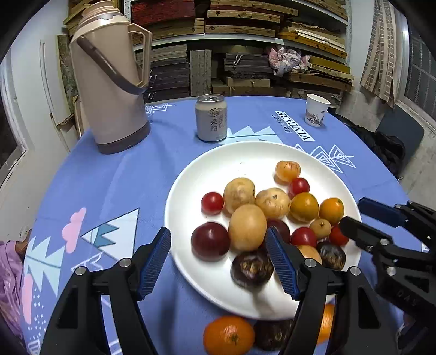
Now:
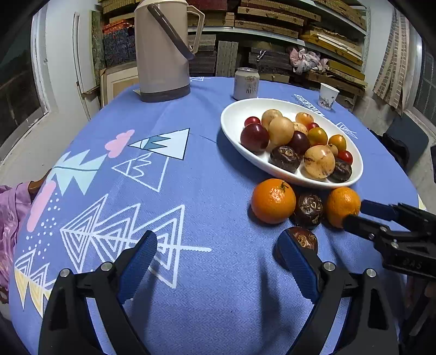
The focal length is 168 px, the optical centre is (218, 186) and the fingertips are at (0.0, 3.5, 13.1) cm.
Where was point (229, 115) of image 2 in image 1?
[180, 193]
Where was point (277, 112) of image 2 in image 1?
[243, 188]
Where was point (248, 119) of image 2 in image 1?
[206, 198]
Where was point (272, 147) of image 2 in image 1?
[236, 253]
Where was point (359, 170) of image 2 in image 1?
[354, 258]
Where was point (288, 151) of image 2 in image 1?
[255, 263]
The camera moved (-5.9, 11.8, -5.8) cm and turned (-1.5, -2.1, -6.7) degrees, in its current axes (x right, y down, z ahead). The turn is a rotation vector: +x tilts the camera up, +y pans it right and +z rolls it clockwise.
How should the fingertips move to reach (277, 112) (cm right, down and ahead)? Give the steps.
Match in image 1: (243, 188)
Lens distortion: too large to triangulate
Depth ≈ 23.9 cm
Right of the camera ≈ 9.4 cm
Down from the camera ≈ -11.7 cm
Offset = (right, down, depth) - fingertips = (9.4, -11.7, 23.9) - (0.0, 3.5, 13.1) = (9.4, -15.2, 10.8) cm
Between the fingers? no
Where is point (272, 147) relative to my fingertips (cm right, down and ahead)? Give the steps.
Match in image 1: (236, 253)
Lens distortion: small
Corrected for the turn = (236, 253) rotated by (1.5, 2.1, 6.7) degrees = (234, 250)
Shift in y = 250 - 147 = 103 px
Pixels from centre = 250 - 186 = 64 px
Depth = (focal length · move down - pixels from centre · move ahead) / shift = (168 · 11.8 - 64 · (-5.8)) / 103 = (1982.4 - (-371.2)) / 103 = 2353.6 / 103 = 22.9 cm
Right of the camera ≈ 7.8 cm
Down from the camera ≈ -5.5 cm
Offset = (right, down, depth) - fingertips = (7.8, -5.5, 22.9) - (0.0, 3.5, 13.1) = (7.8, -9.0, 9.8) cm
Between the fingers? no
